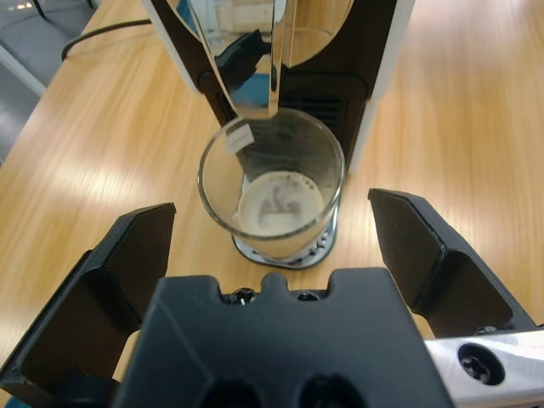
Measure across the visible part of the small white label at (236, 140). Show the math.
Real size ≈ 1.7 cm
Edges: (226, 148), (251, 131)
Size in pixels = √((251 - 226)² + (148 - 131)²) = 30 px
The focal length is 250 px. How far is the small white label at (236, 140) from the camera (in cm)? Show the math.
Distance = focal length × real size / size in pixels = 250 × 1.7 / 30 = 14.2 cm
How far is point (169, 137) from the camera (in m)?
0.275
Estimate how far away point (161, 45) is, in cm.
32.9
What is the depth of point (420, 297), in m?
0.086
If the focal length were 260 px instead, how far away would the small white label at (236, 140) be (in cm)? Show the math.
Distance = focal length × real size / size in pixels = 260 × 1.7 / 30 = 14.7 cm
